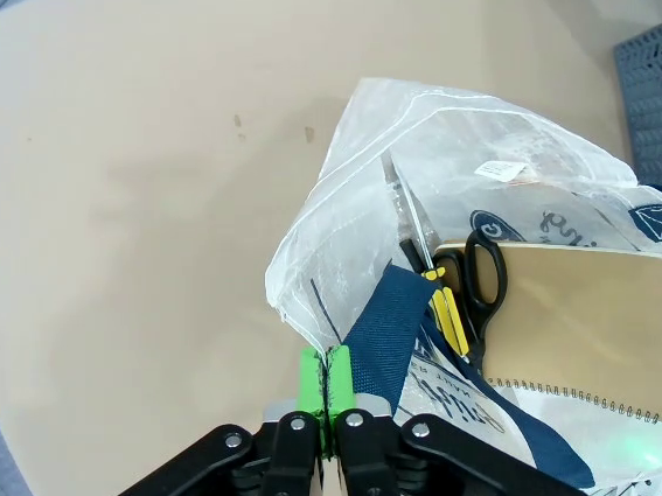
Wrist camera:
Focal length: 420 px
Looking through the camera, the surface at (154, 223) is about 33 cm away.
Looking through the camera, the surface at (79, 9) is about 29 cm away.
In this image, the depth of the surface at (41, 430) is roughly 33 cm.
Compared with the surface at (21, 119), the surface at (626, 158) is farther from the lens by 9 cm.
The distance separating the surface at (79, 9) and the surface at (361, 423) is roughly 40 cm.
